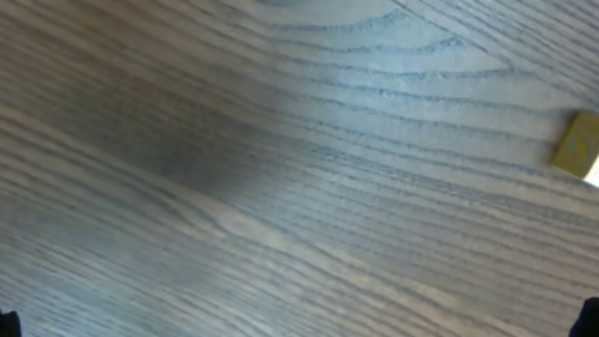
Query: What's the spatial distance between point (149, 305) and point (286, 59)? Use cm. Answer in JSON.
Result: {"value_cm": 14.3}
Query: Depth of point (101, 279) from the viewer? Use cm. Answer in JSON.
Result: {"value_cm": 27.9}
Query: How far are point (89, 31) and point (562, 190) from each other? Use cm. Answer in JSON.
Result: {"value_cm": 24.8}
Query: Estimate how far from the lens point (149, 305) is. Use cm. Answer in JSON.
Result: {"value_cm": 28.5}
Query: distance camera point (286, 59)
Use cm. Answer in JSON.
Result: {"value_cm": 26.2}
Query: Point (89, 31) vs point (562, 190): is the first one nearer the camera? Answer in JSON.
Result: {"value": true}
Query: From the camera, how far is point (406, 204)? Use cm. Answer in JSON.
Result: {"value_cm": 28.6}
Query: Find the depth of point (154, 100). Use cm. Answer in JSON.
Result: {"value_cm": 26.0}
